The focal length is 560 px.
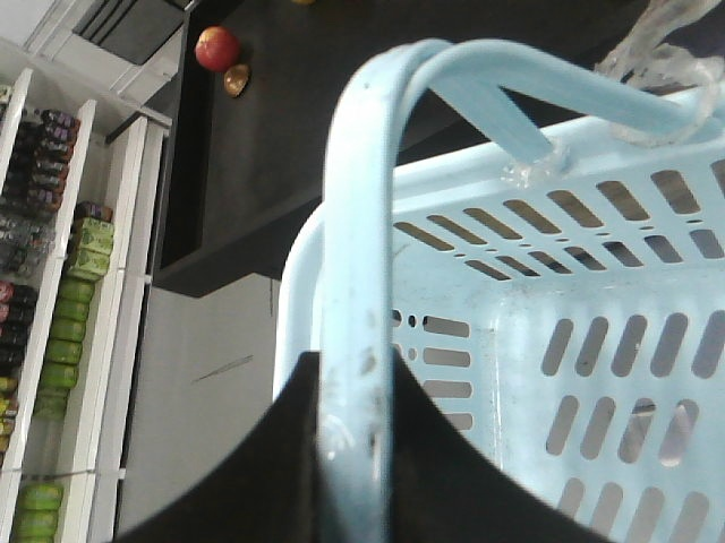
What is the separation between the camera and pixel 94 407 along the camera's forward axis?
2.374 metres

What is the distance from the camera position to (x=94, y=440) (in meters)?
2.308

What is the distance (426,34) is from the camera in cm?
77.1

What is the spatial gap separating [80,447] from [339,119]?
8.695ft

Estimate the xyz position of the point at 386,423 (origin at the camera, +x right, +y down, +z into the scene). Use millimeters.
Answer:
(5, 27, 86)

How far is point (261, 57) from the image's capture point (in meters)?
1.156

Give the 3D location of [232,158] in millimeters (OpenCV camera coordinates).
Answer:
(-235, -178, 1110)

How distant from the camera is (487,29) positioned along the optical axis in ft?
2.389

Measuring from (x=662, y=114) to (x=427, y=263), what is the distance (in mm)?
137

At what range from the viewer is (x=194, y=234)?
3.636 feet

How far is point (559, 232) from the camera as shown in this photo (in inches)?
9.86

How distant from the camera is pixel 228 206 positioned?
106.5 cm

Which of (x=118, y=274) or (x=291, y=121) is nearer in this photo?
(x=291, y=121)

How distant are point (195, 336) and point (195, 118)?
4.262 feet

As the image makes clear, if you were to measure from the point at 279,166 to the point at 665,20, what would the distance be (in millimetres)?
847

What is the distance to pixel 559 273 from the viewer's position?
303mm

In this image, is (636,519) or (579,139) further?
(636,519)

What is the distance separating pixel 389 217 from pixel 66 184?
2.939 metres

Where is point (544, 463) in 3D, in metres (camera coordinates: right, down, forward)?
(0.101, 0.112, 0.295)

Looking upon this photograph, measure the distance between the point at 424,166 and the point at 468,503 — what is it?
155mm

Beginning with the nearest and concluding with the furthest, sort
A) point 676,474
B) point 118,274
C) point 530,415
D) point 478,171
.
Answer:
point 478,171
point 676,474
point 530,415
point 118,274

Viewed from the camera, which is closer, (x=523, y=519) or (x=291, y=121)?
(x=523, y=519)

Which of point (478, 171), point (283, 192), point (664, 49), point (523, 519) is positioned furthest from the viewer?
point (283, 192)
